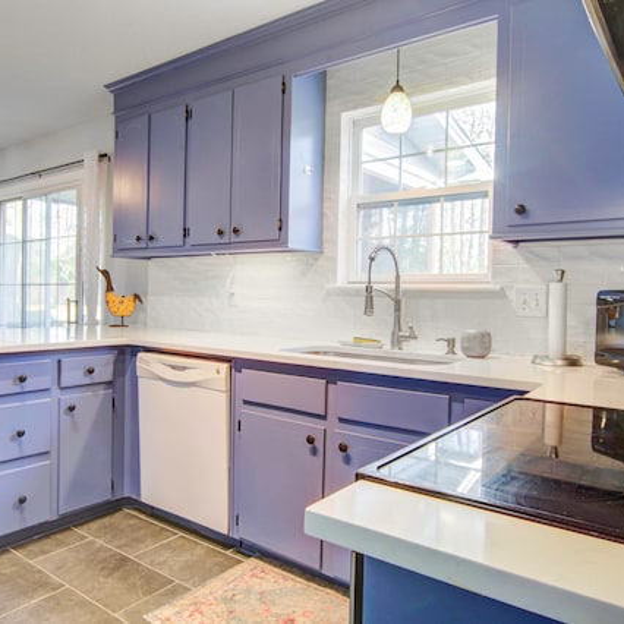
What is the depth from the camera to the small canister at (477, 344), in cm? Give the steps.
Edge pixels: (459, 344), (492, 344)
True size parallel to the image plane ≈ 12.8 cm
Size in pixels = 492 - 459 = 33 px
Focal length ≈ 540 px
Depth = focal length · true size / size in pixels = 540 · 12.8 / 33 = 209.5 cm
